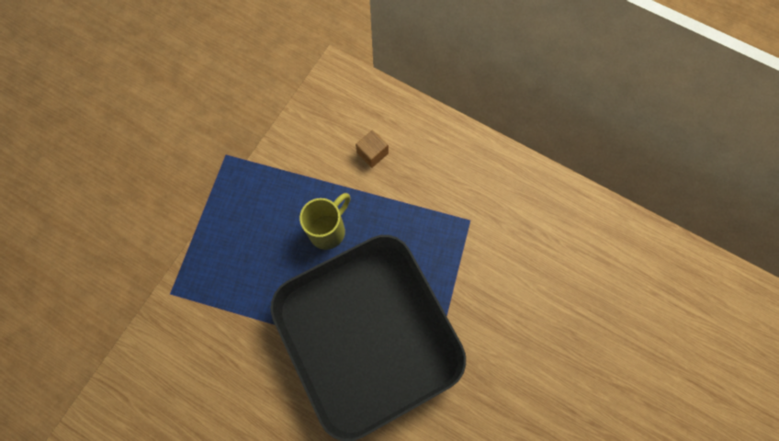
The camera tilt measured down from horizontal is 74°.
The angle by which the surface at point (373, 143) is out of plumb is 90°.
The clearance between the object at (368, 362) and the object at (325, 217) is 3.4 cm.
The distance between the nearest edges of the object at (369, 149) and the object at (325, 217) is 8.4 cm.
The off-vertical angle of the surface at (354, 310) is 90°.
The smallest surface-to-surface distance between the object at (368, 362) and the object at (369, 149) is 15.5 cm.
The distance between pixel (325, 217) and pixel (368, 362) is 27.8 cm.
